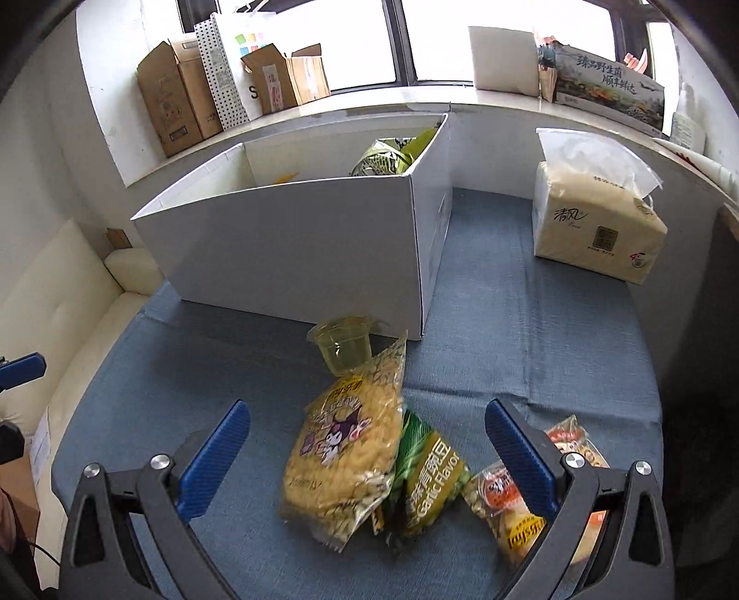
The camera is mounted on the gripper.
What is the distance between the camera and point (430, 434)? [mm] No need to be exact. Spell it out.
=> One hundred twenty-seven millimetres.
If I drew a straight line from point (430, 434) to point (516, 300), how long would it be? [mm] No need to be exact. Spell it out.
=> One hundred forty-three millimetres.
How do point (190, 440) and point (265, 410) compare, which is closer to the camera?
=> Point (190, 440).
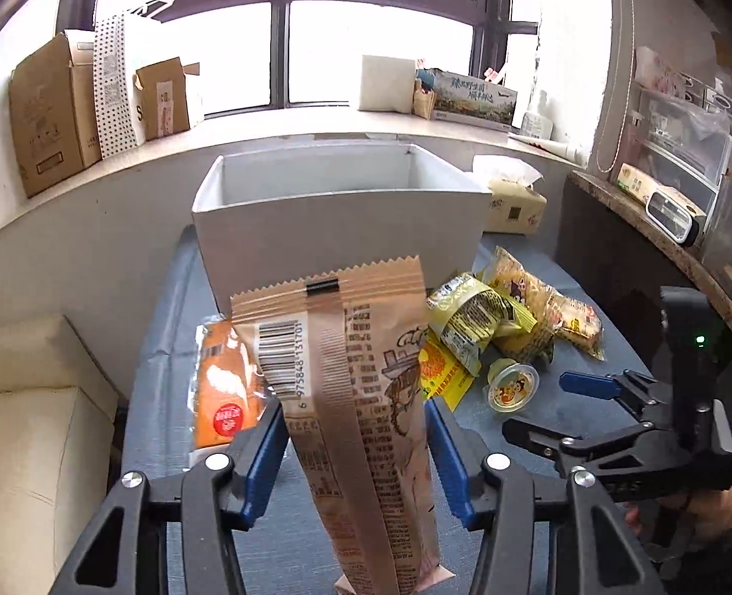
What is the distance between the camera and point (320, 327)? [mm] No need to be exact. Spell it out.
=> Eighty-nine millimetres.
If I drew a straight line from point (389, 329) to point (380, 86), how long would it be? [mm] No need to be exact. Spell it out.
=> Eight hundred seventy-three millimetres.
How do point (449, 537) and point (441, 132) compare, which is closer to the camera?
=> Point (449, 537).
